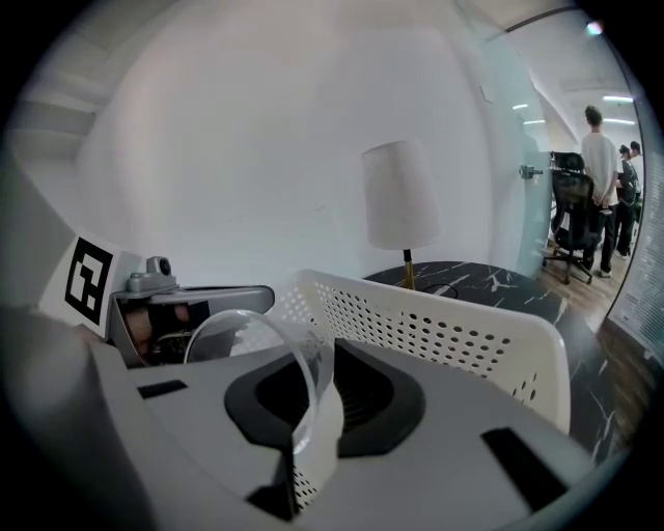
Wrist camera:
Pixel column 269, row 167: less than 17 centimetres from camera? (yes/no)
no
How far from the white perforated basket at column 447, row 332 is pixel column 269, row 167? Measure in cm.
56.0 centimetres
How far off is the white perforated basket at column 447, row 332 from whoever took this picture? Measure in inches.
5.2 inches
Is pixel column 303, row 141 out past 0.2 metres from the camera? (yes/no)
yes
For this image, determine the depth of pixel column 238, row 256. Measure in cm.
49.8 centimetres
